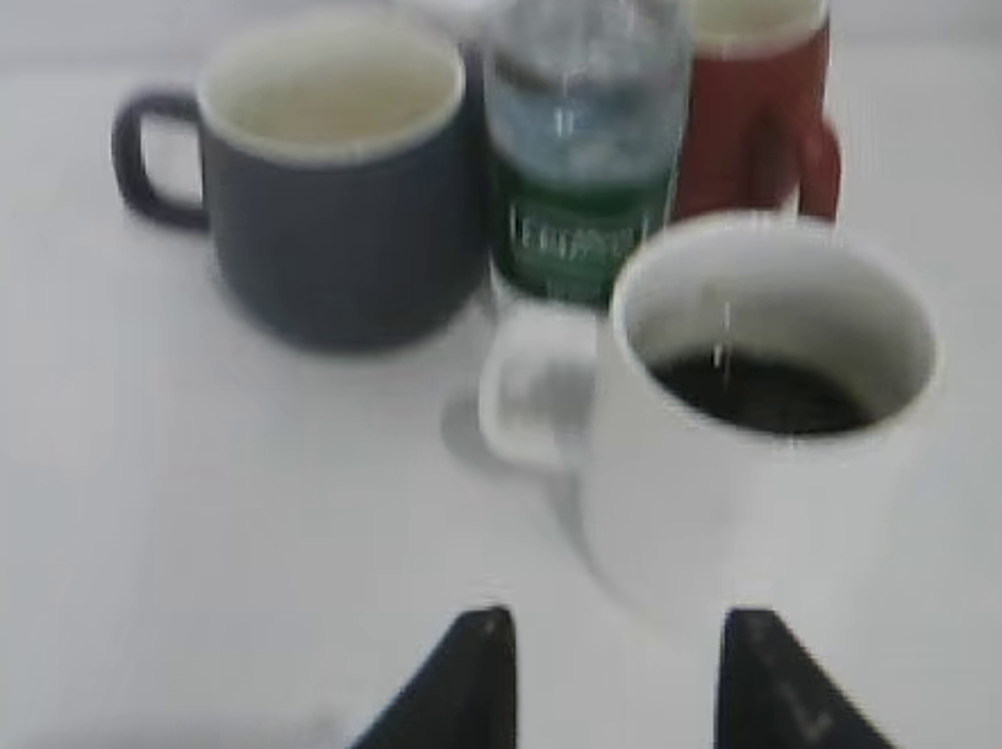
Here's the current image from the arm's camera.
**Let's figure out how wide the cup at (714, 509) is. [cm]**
11.0

